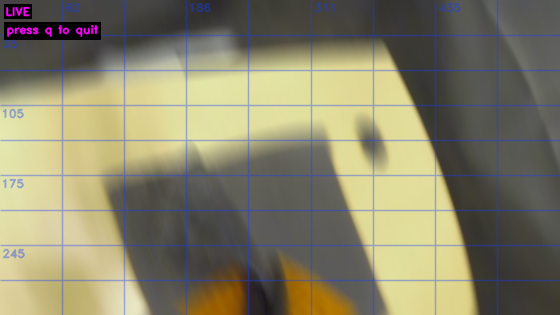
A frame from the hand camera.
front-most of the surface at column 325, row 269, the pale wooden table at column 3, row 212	The pale wooden table at column 3, row 212
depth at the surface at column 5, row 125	20.7 centimeters
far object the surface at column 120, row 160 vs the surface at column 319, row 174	The surface at column 319, row 174
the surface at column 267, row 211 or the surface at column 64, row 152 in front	The surface at column 64, row 152
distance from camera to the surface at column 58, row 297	20.6 centimeters
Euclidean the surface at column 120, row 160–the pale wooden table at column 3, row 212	13.1 centimeters
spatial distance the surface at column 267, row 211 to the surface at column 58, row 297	23.1 centimeters
